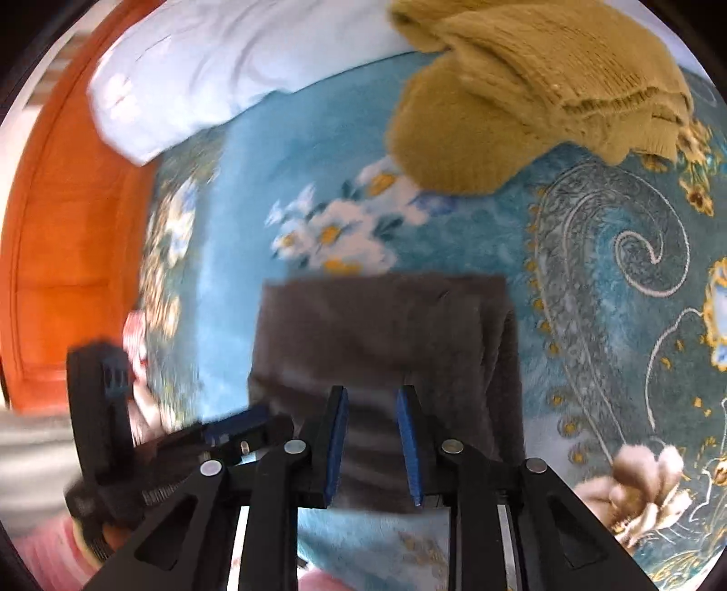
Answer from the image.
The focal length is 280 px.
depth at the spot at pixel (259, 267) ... 31.1 centimetres.
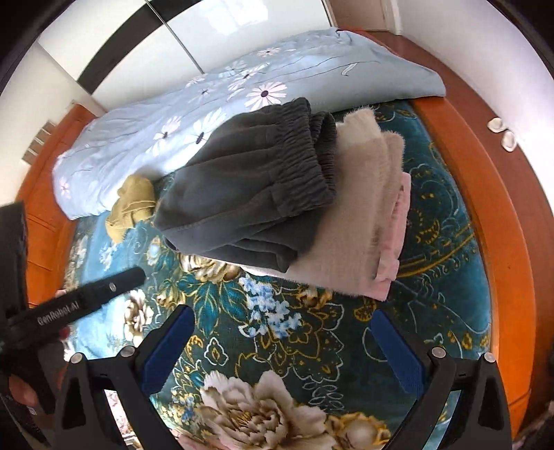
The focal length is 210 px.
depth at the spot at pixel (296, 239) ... 18.7 centimetres.
